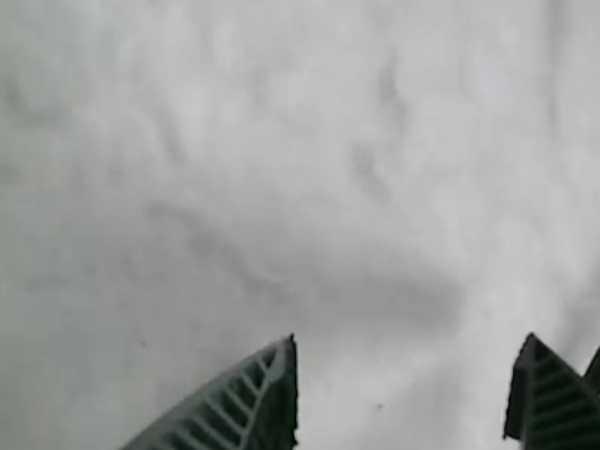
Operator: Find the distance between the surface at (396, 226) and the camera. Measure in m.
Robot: Close to 0.122 m.
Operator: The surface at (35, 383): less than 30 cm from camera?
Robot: yes
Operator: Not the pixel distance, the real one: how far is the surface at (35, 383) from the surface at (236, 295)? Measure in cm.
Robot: The distance is about 4.6 cm.
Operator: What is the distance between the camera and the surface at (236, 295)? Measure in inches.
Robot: Approximately 5.1 in.
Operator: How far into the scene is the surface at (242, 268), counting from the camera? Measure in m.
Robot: I'd estimate 0.128 m.
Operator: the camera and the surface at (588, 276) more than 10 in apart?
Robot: no
